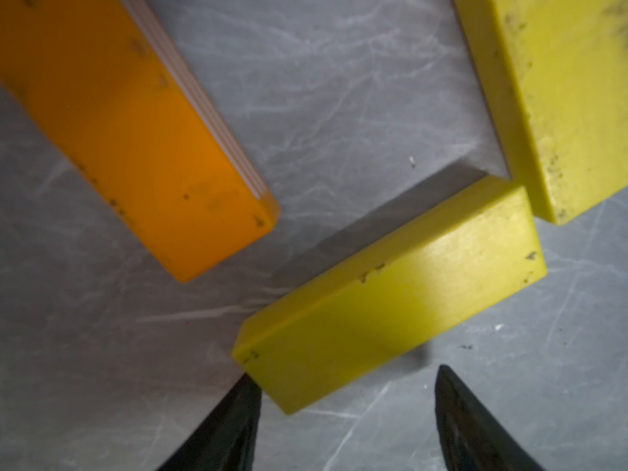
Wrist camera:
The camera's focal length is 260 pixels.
the long yellow block at (569,102) or the short-looking yellow block at (390,294) closer to fingers
=> The short-looking yellow block.
